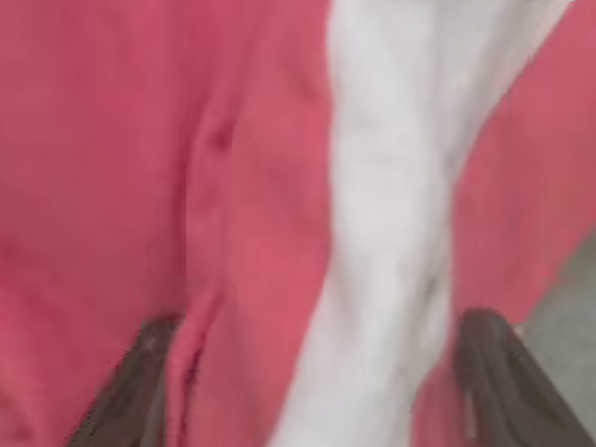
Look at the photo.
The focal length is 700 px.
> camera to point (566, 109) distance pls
Roughly 11.7cm.
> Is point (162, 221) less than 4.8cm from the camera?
No.
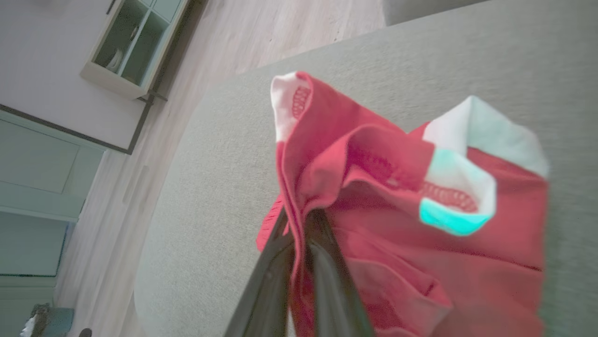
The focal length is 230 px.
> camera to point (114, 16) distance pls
Roughly 150.3cm.
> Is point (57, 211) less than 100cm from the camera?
No.
